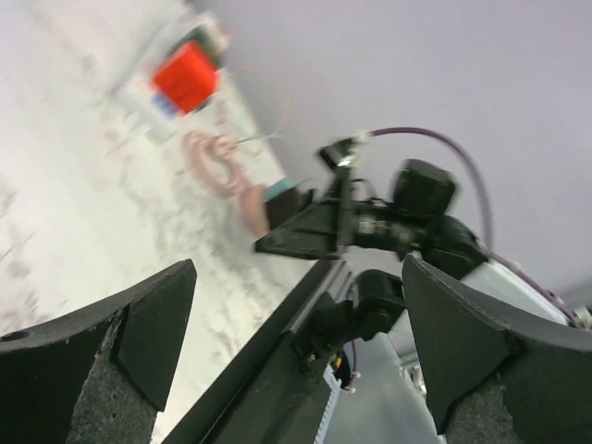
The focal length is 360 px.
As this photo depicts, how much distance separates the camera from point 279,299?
1.781 ft

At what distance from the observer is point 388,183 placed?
807 millimetres

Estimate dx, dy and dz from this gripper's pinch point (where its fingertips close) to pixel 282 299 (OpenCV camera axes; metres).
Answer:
(-0.027, 0.095, 0.399)

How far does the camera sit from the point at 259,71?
0.843 meters

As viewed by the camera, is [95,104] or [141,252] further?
[95,104]

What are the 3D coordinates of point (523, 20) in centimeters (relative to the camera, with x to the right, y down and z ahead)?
(41.1, -37.6, 66.6)

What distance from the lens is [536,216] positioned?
2.401ft

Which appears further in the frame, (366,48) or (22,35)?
(366,48)

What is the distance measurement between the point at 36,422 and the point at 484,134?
81.7cm

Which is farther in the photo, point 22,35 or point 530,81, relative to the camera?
point 530,81

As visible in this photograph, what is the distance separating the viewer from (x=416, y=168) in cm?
40.8

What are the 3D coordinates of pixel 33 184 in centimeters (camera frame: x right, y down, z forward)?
(-22.2, -3.2, 29.7)

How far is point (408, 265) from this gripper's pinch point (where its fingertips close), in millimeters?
45

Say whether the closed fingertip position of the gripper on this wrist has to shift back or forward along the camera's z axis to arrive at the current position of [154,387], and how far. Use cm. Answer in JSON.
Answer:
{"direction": "back", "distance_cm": 3.9}

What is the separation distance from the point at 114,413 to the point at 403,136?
776mm

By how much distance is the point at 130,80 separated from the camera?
0.433 metres

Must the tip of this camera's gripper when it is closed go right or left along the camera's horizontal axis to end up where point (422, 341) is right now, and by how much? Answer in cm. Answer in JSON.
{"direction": "right", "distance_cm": 4.4}

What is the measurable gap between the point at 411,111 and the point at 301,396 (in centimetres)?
59.8

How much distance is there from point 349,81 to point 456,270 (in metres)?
0.506

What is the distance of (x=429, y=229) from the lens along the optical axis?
454 mm

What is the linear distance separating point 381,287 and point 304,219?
192 mm

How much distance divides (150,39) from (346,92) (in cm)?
40.6

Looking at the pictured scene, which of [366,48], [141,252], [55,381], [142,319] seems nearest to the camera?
[55,381]

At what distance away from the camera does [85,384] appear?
2.98 inches

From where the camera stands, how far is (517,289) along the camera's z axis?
48.6 cm

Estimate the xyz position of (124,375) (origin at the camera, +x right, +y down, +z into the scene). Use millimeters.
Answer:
(-45, 39, 92)

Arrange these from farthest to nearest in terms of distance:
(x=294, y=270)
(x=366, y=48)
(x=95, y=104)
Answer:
(x=366, y=48)
(x=294, y=270)
(x=95, y=104)
